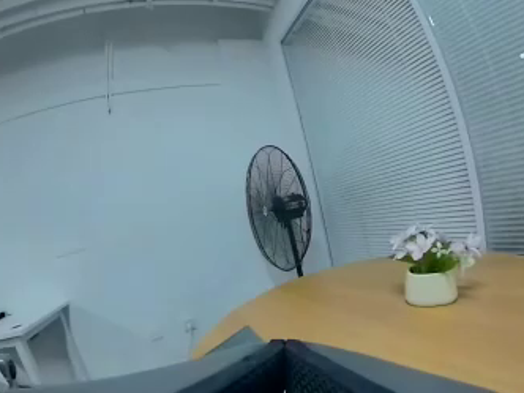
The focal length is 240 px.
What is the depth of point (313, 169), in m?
1.713
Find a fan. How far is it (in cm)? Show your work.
Location: (278, 210)
Edges: (270, 145), (287, 270)
Size in pixels = √((287 − 270)² + (270 − 145)²) = 126 px
Real size ≈ 80.6 cm
Distance from the camera = focal length × real size / size in pixels = 240 × 80.6 / 126 = 153.5 cm
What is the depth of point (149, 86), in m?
1.500
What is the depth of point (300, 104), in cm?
166.5
